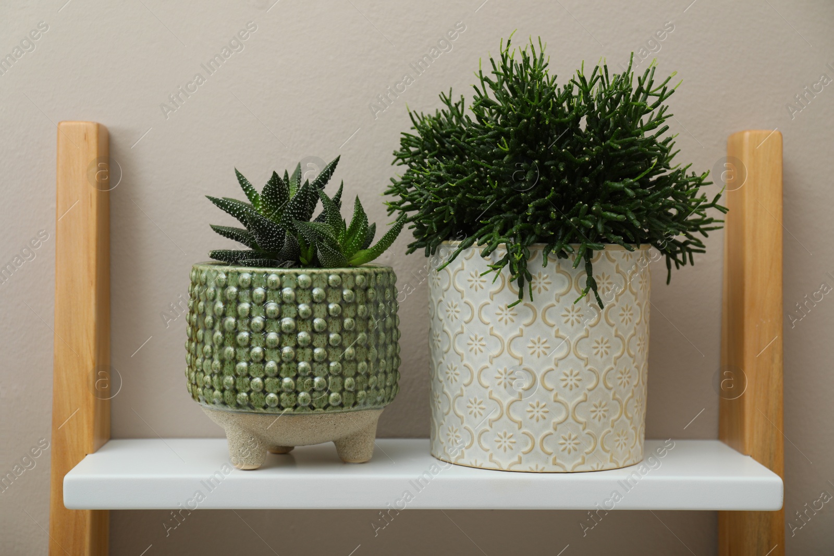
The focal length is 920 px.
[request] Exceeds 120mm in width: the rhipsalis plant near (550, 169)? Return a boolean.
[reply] true
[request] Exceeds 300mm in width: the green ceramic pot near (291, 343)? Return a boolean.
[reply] false
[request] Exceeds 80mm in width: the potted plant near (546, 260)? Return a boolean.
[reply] true
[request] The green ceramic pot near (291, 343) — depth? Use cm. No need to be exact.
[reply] 57cm
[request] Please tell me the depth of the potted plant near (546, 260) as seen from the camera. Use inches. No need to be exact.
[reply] 22in
